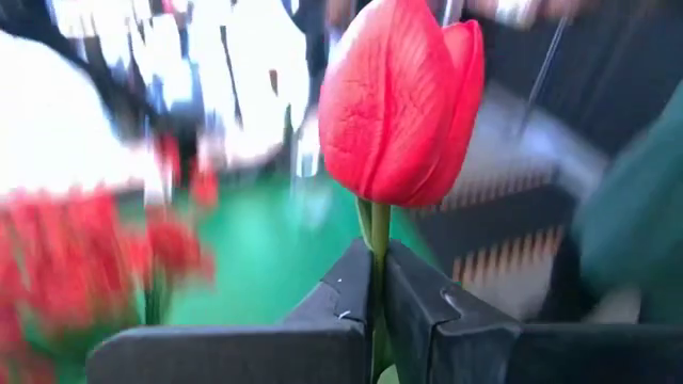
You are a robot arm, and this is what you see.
front-most of the spot at (218, 312), the spot at (421, 117): The spot at (421, 117)
measured depth of the green stem located at (375, 240): 9.5 cm
the spot at (424, 170) z-depth: 8.3 cm
